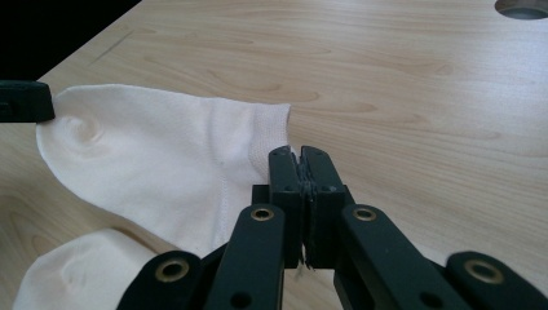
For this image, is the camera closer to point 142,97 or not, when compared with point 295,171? no
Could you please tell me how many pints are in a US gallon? 8 pints
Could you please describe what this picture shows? A black gripper reaches over a pale wood-grain surface towards a cream-coloured sock, with another black tip at the sock's far end and a second piece of similar fabric nearby.
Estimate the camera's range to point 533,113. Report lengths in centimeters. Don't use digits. eighteen centimetres
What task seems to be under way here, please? Handling socks, perhaps to fold them
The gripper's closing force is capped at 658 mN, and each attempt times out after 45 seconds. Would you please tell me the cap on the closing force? 658 mN
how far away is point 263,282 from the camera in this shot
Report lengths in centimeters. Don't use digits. five centimetres
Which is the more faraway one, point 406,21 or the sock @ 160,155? point 406,21
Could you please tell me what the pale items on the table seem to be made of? They seem to be made of soft knitted fabric.
